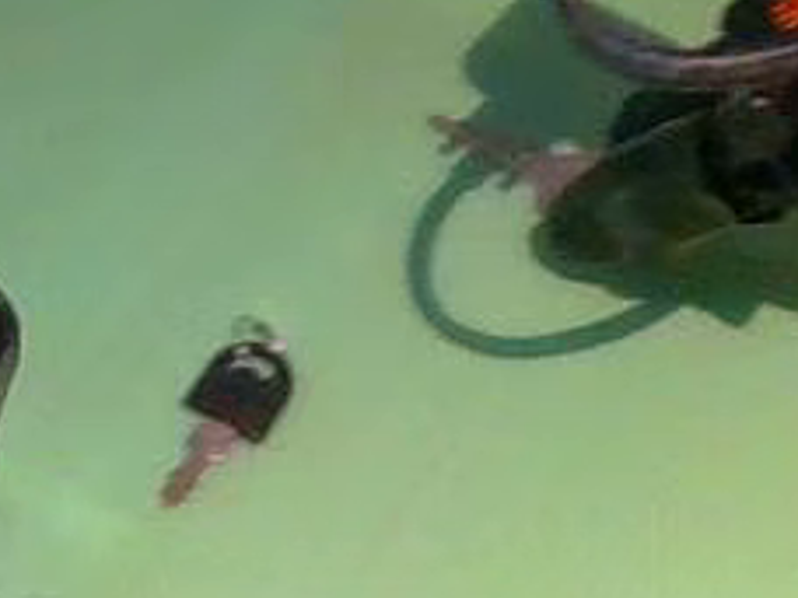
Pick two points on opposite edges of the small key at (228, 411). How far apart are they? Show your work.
Physical span ≈ 4.2 cm
Edges: (166, 505), (274, 342)
Span in pixels = √((274 - 166)² + (505 - 342)²) = 196 px
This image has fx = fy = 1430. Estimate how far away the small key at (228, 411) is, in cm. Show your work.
Depth = focal length · physical span / span in pixels = 1430 · 4.2 / 196 = 30.6 cm
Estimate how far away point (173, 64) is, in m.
0.372
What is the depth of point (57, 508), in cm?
29.0
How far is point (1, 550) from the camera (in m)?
0.284
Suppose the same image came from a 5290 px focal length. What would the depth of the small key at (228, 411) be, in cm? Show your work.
Depth = focal length · physical span / span in pixels = 5290 · 4.2 / 196 = 113.4 cm
